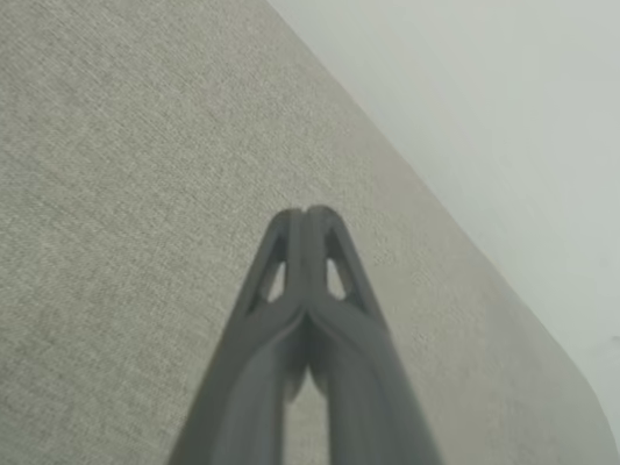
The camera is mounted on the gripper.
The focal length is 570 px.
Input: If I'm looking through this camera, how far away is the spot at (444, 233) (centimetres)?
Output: Approx. 47.4 cm
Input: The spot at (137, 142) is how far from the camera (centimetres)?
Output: Approx. 23.4 cm
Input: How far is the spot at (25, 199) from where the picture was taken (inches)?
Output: Approx. 7.4 in
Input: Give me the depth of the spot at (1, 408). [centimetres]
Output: Approx. 16.2 cm
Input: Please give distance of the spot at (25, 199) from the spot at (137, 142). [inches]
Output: Approx. 2.3 in
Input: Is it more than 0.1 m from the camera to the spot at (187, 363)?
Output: Yes
